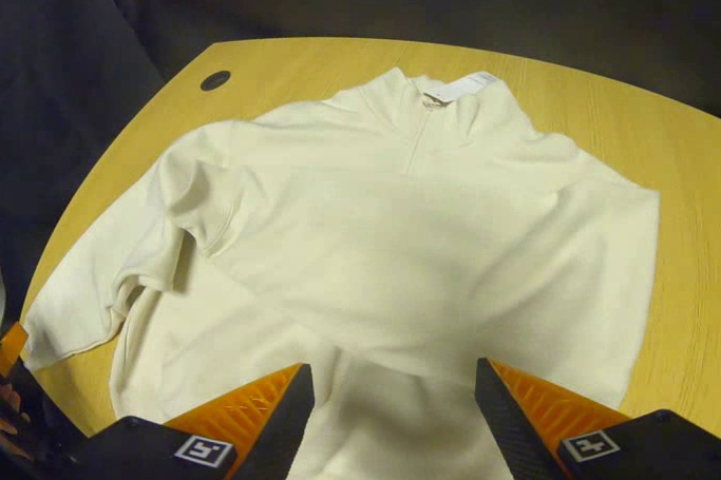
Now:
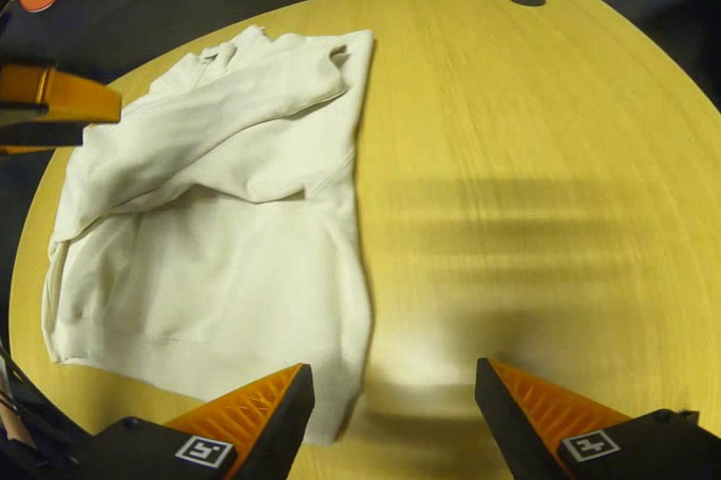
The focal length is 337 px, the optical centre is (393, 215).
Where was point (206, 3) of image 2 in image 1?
[433, 7]
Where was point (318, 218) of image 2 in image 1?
hidden
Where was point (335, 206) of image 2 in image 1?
hidden
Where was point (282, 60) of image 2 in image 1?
[579, 196]
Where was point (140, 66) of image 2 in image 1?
[302, 40]
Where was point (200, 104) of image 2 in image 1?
[443, 194]
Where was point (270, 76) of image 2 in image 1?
[565, 217]
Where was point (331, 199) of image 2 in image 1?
hidden
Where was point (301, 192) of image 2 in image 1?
hidden
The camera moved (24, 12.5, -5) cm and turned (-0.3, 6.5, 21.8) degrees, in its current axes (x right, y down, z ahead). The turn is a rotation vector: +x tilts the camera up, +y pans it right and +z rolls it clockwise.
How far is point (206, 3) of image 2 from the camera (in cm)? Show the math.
Match in image 1: (433, 7)
Lens distortion: too large to triangulate
Depth by eye ≈ 44.7 cm
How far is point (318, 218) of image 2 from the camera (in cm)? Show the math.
Match in image 1: hidden, so can't triangulate
Depth by eye ≈ 23.5 cm
